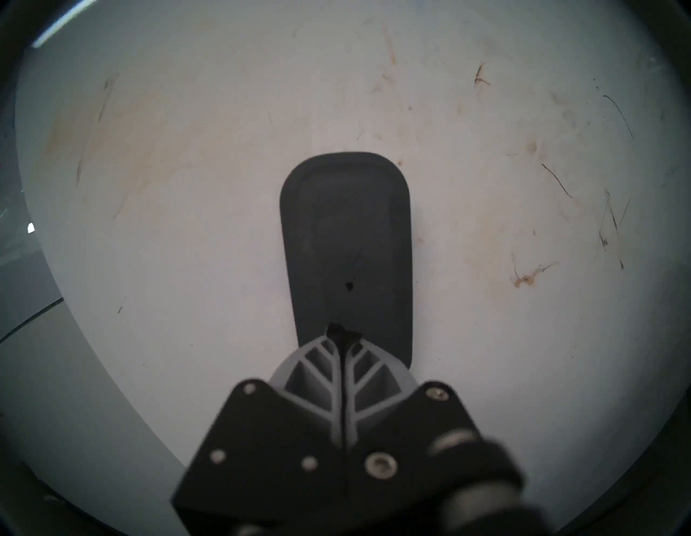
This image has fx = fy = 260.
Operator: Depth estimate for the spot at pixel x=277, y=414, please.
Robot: 0.07 m
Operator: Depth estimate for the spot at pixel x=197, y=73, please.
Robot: 0.11 m
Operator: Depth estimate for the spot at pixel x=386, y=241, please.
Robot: 0.11 m
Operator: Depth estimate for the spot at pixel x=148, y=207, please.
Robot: 0.12 m
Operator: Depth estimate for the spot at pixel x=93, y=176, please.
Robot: 0.11 m
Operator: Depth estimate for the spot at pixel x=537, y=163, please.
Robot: 0.15 m
